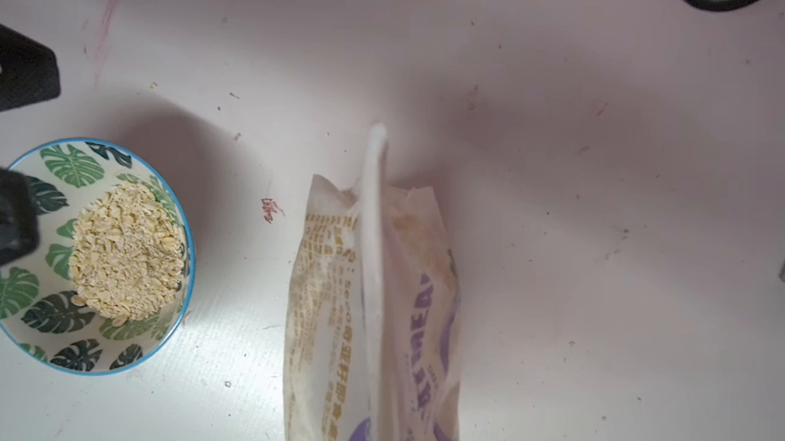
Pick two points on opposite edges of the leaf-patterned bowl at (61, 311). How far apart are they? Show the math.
Actual span ≈ 12.2 cm
Edges: (63, 369), (123, 147)
Span in the image = √((123 - 63)² + (369 - 147)²) = 230 px
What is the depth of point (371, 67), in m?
0.268
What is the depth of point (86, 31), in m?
0.267
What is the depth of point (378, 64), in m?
0.268
